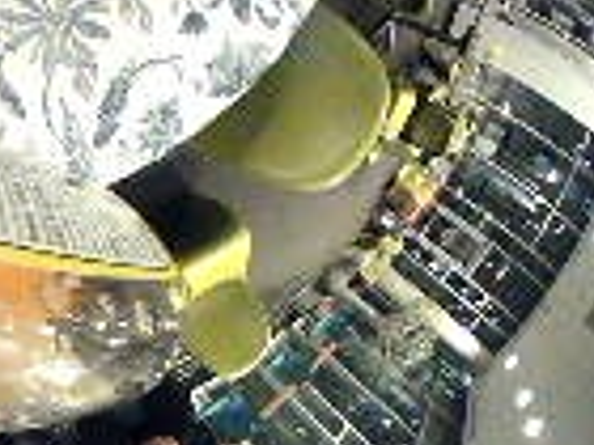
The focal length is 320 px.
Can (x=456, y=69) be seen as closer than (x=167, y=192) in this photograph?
No

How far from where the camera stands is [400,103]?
2556mm

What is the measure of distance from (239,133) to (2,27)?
0.615 m

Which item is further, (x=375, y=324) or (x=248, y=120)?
(x=375, y=324)

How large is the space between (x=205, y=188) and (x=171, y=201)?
237 mm

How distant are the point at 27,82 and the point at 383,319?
5169mm

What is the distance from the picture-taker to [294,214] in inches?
115.95

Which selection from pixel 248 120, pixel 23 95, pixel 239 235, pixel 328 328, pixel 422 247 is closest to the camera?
pixel 23 95

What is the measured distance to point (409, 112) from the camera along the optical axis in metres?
2.781

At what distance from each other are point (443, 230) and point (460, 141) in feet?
6.530

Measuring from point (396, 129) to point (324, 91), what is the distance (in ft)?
7.393

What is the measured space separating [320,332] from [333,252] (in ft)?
3.812

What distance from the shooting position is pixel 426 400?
417.0cm

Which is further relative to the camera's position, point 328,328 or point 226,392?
point 328,328

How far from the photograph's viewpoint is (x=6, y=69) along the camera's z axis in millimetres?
167

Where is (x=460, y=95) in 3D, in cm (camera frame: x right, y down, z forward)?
(188.8, -135.6, 337.9)

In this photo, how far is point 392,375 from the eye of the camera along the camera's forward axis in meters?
4.469

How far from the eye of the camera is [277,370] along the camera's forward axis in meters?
4.077

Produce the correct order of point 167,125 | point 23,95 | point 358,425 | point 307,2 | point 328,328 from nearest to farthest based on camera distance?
1. point 23,95
2. point 167,125
3. point 307,2
4. point 358,425
5. point 328,328

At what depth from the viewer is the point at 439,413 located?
4048mm

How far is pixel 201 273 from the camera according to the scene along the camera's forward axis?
144.3 centimetres

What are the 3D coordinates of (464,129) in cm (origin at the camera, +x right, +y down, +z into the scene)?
(198.9, -103.2, 358.0)

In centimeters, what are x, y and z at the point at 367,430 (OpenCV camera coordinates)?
(109.7, 273.4, 394.4)
